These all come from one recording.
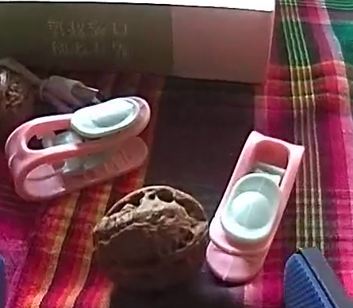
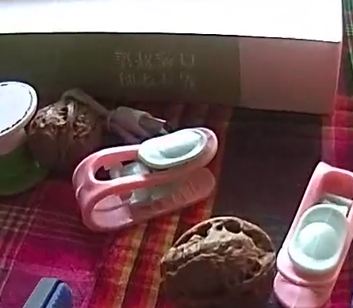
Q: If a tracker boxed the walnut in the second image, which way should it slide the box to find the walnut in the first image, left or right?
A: left
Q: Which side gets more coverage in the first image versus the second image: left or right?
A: right
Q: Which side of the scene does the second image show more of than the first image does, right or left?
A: left
